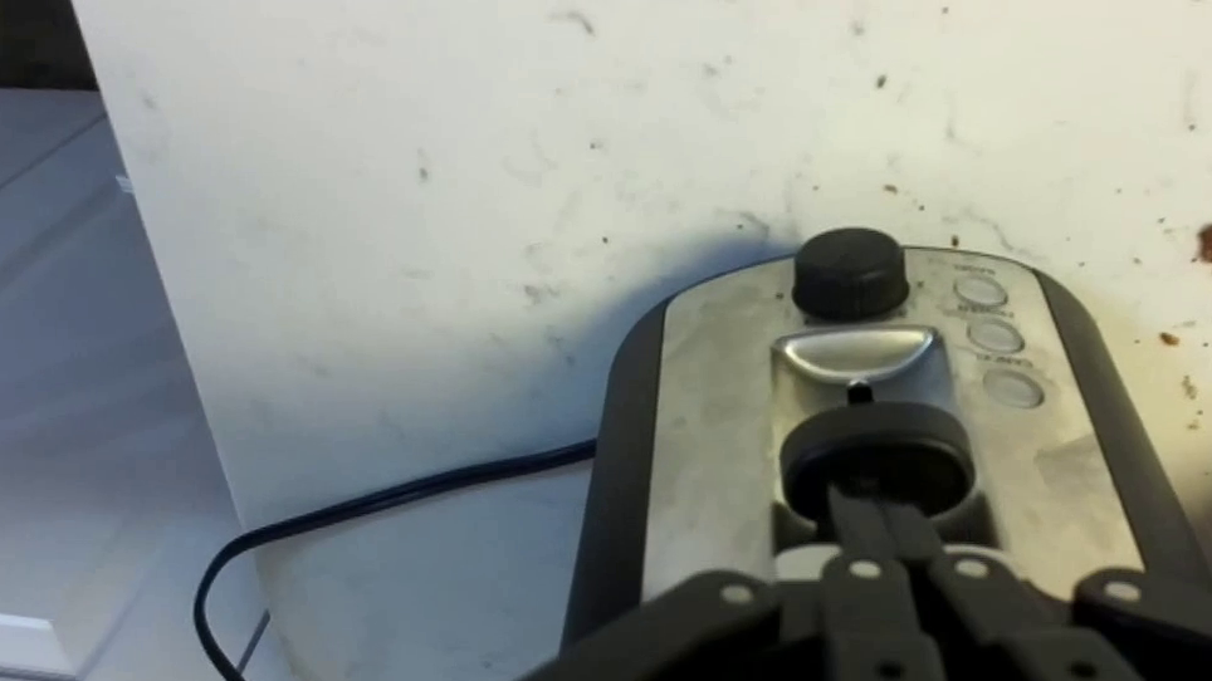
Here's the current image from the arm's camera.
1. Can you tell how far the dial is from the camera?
21.4 centimeters.
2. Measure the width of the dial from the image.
2.6 centimeters.
